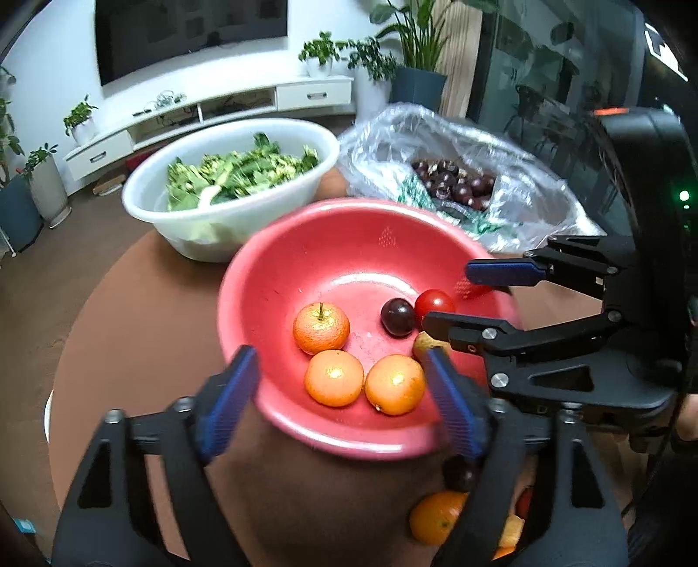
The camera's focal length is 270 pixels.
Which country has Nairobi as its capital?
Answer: Kenya
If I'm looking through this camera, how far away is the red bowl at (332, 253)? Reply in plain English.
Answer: Somewhere near 22.7 centimetres.
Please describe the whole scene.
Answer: Black grippers reach around a bowl of small fruit on a table, with a basin of leafy greens and a clear plastic bag of dark round fruit behind it. More fruit lies near the front edge of the view. In the background are a low white cabinet, a dark wall-mounted screen and several potted plants.
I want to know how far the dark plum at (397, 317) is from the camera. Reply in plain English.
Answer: It's roughly 18.9 centimetres from the lens.
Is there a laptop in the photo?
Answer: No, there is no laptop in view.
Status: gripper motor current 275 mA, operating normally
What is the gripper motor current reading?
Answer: 275 mA
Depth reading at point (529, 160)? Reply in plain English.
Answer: Close to 24.5 centimetres.
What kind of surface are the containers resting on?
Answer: They are resting on a round brown table.
